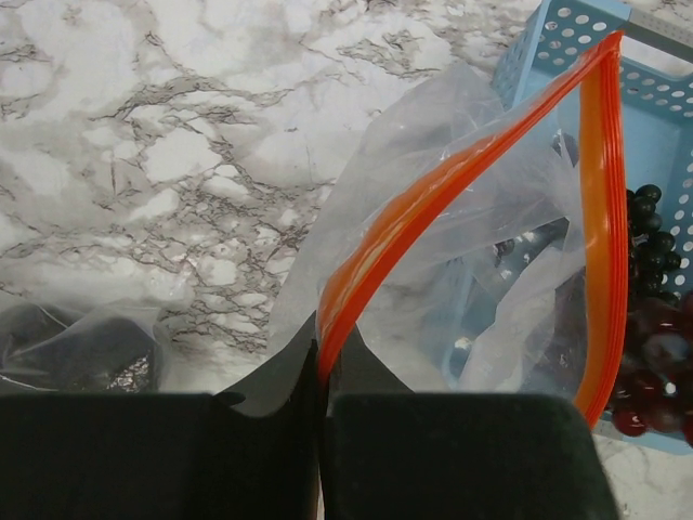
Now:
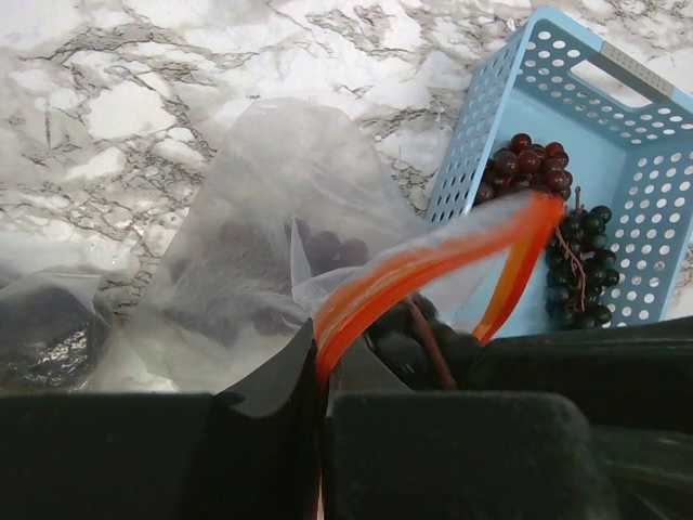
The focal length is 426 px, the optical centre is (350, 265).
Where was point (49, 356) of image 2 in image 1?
[116, 381]
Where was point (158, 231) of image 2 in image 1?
[210, 262]
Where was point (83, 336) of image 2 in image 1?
[145, 362]
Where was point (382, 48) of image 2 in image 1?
[413, 69]
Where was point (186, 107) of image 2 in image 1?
[230, 146]
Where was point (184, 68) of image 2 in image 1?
[227, 111]
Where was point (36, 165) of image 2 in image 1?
[104, 210]
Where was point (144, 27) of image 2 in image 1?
[191, 79]
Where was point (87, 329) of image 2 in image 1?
[148, 356]
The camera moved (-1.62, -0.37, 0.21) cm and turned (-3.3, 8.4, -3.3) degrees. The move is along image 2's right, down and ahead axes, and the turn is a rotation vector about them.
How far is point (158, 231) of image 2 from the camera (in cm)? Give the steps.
Same point in image 1: (210, 262)
Lens distortion: small
Without the rotation = (210, 262) rotated by (3.3, -8.4, 3.3) degrees = (137, 226)
Shift in x = 137 - 158 = -21 px
Pixels from centre = 137 - 350 = -213 px
Depth = (focal length * move right - pixels from centre * move ahead) / shift = (426 * (-1.62) - (-213) * 0.21) / (-21) = (-690.12 - (-44.73)) / (-21) = -645.39 / (-21) = 30.7 cm
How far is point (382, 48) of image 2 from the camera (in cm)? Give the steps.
Same point in image 1: (413, 69)
Lens distortion: small
Without the rotation = (413, 69) rotated by (3.3, -8.4, 3.3) degrees = (363, 43)
Shift in x = 363 - 382 = -19 px
Pixels from centre = 363 - 350 = 13 px
Depth = (focal length * move right - pixels from centre * move ahead) / shift = (426 * (-1.62) - 13 * 0.21) / (-19) = (-690.12 - 2.73) / (-19) = -692.85 / (-19) = 36.5 cm
